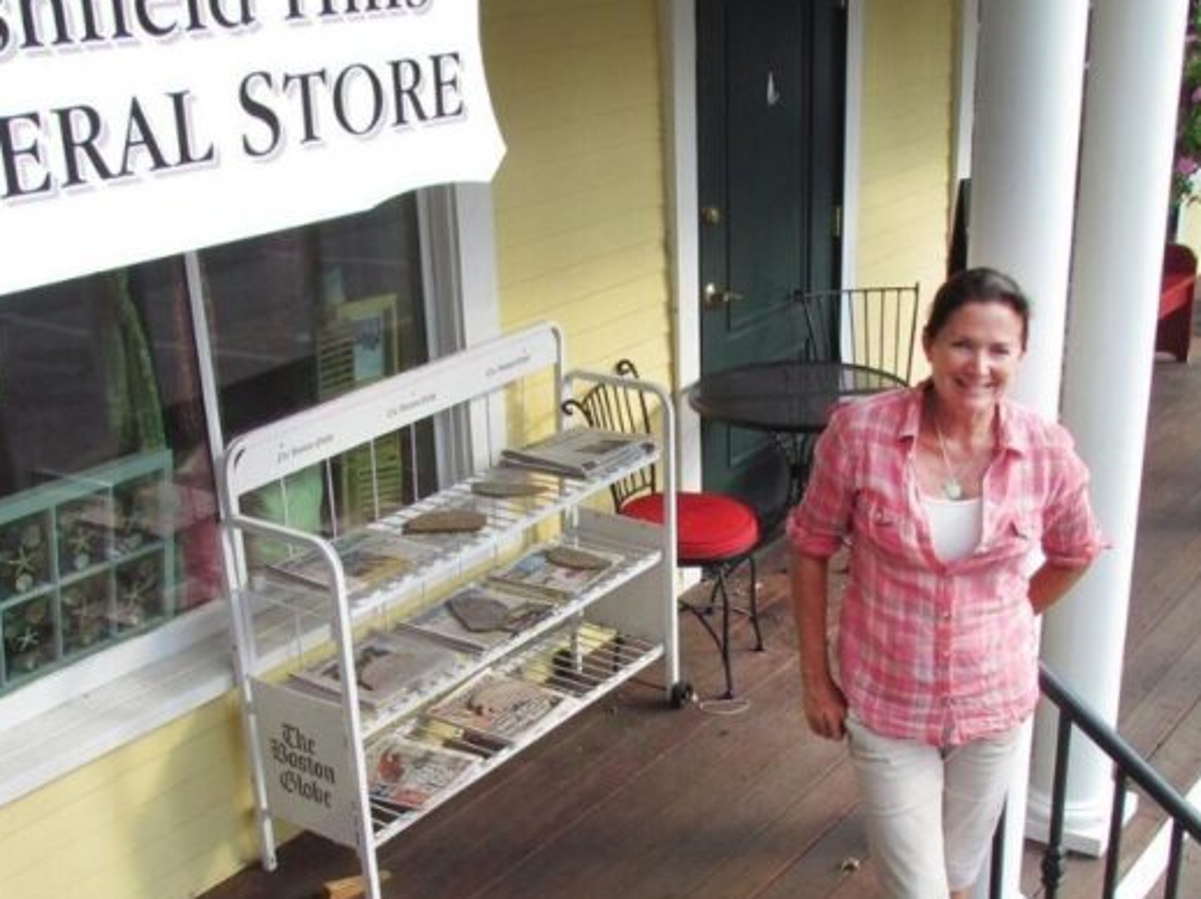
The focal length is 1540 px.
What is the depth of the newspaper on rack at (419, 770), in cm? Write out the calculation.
Edges: (371, 752), (481, 771)
Physical size ≈ 27.8 cm
Size in the image = √((481 − 371)² + (771 − 752)²) = 112 px
Distance = focal length × physical size ÷ size in the image = 1540 × 27.8 ÷ 112 = 382.2 cm
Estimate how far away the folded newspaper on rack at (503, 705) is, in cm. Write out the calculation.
Edges: (428, 719), (562, 698)
Physical size ≈ 36.1 cm
Size in the image = √((562 − 428)² + (719 − 698)²) = 136 px
Distance = focal length × physical size ÷ size in the image = 1540 × 36.1 ÷ 136 = 408.8 cm
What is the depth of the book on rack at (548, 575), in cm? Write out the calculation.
Edges: (488, 583), (625, 557)
Physical size ≈ 39.2 cm
Size in the image = √((625 − 488)² + (583 − 557)²) = 139 px
Distance = focal length × physical size ÷ size in the image = 1540 × 39.2 ÷ 139 = 434.3 cm
